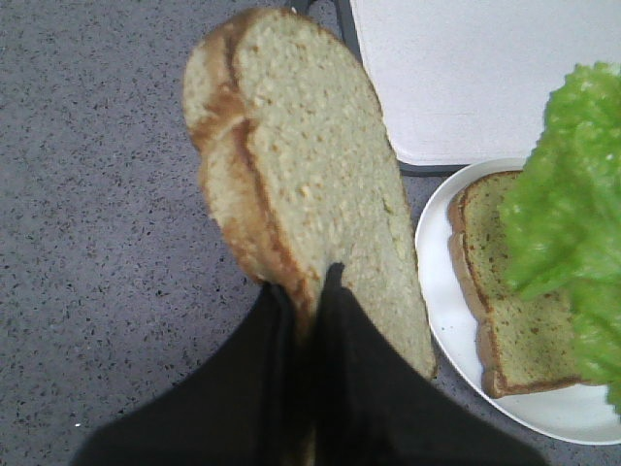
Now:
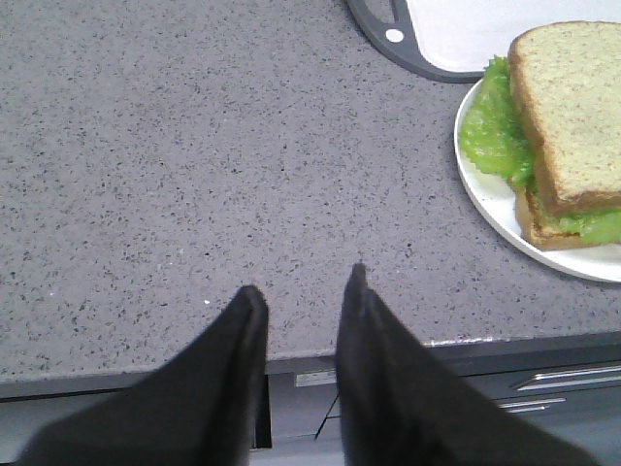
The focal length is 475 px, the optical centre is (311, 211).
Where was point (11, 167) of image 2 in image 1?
out of view
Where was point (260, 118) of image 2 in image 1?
[194, 221]
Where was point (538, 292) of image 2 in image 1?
hidden
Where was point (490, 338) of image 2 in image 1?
out of view
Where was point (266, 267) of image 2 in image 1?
hidden
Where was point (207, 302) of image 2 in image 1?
out of view
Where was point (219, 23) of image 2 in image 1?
[149, 92]
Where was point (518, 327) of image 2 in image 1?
out of view
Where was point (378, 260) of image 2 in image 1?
hidden
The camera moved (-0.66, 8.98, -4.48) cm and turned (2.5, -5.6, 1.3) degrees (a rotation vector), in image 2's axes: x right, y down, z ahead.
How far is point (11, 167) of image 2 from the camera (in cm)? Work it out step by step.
In image 1: out of view, so can't triangulate
Estimated depth ≈ 32.3 cm
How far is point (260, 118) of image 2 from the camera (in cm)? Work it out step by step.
In image 1: (194, 221)
Lens distortion: small
Corrected for the turn = (194, 221) rotated by (-2.5, 5.6, -1.3) degrees = (243, 243)
Parallax in y = 243 - 118 = 125 px
Pixels from centre = 243 - 211 = 32 px
Depth = (focal length · move down - pixels from centre · move ahead) / parallax = (475 · 8.98 - 32 · (-4.48)) / 125 = (4265.5 - (-143.36)) / 125 = 4408.86 / 125 = 35.3 cm
